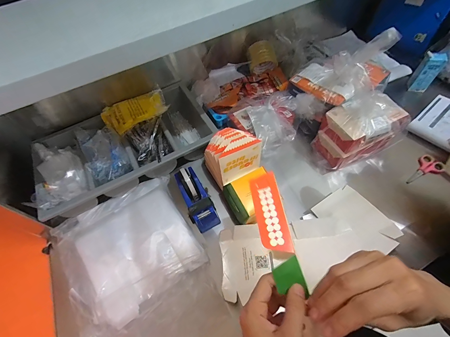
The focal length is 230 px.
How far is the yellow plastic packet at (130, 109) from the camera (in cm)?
71.2
